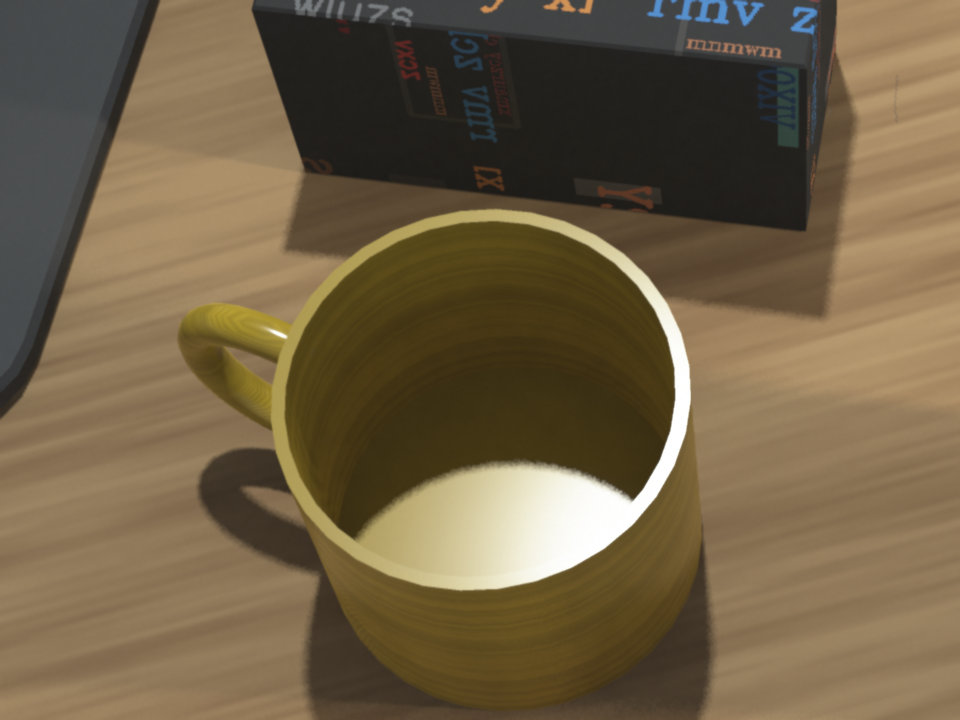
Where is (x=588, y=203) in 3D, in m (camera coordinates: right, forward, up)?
(0.028, 0.674, 0.041)

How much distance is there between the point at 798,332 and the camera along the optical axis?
653mm

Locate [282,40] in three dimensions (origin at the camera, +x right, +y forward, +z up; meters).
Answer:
(-0.048, 0.630, 0.077)

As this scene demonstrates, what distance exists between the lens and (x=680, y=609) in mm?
622

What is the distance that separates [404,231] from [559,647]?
10.0 cm

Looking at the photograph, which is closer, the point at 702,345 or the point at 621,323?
the point at 621,323

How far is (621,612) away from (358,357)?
0.088 m

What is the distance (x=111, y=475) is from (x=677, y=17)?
18.4cm

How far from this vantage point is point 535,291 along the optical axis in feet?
2.013

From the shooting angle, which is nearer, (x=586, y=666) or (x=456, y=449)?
(x=586, y=666)

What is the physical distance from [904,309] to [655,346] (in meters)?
0.091

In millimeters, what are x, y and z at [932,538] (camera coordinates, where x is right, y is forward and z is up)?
(109, 624, -43)

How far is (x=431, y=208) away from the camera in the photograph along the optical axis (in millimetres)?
680

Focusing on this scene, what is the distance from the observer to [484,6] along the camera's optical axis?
2.010 feet

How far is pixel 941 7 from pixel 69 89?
9.20 inches

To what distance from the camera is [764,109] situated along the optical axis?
615 millimetres

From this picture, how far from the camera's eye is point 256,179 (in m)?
0.690

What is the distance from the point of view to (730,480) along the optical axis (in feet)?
2.090

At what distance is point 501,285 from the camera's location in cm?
61.3

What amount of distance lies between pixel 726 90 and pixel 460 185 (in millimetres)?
94
